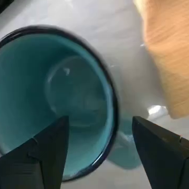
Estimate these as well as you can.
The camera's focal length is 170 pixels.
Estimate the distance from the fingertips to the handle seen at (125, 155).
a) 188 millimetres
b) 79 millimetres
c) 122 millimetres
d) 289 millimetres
c
